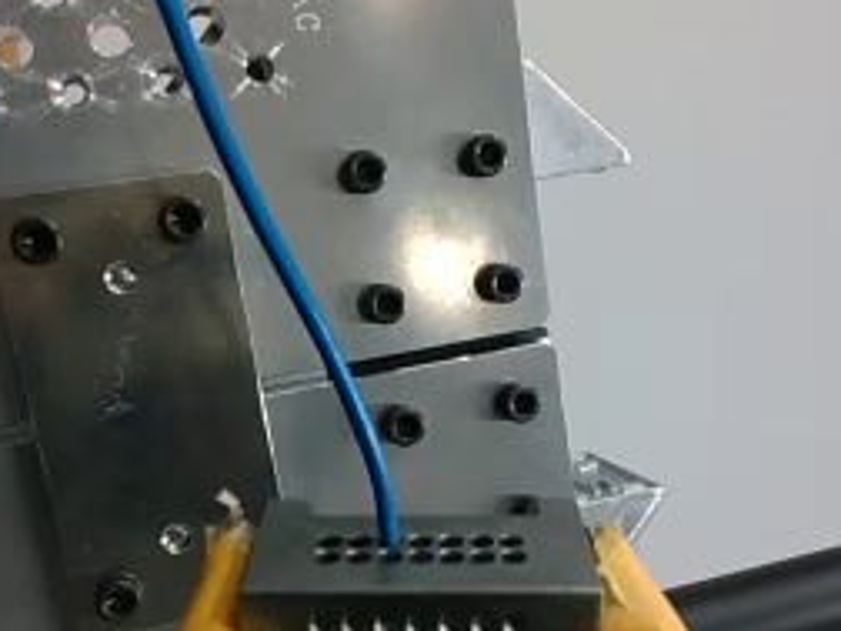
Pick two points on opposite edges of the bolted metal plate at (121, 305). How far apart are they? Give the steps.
Actual size ≈ 4.8 cm
Edge pixels: (35, 421), (255, 379)
Size in pixels = √((255 − 35)² + (421 − 379)²) = 224 px
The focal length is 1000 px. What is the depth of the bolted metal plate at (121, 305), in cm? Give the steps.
Distance from the camera = focal length × actual size ÷ size in pixels = 1000 × 4.8 ÷ 224 = 21.4 cm
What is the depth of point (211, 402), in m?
0.226
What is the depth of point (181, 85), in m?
0.219
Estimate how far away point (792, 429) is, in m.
0.313
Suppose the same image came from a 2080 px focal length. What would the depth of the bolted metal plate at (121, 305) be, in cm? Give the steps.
Distance from the camera = focal length × actual size ÷ size in pixels = 2080 × 4.8 ÷ 224 = 44.6 cm
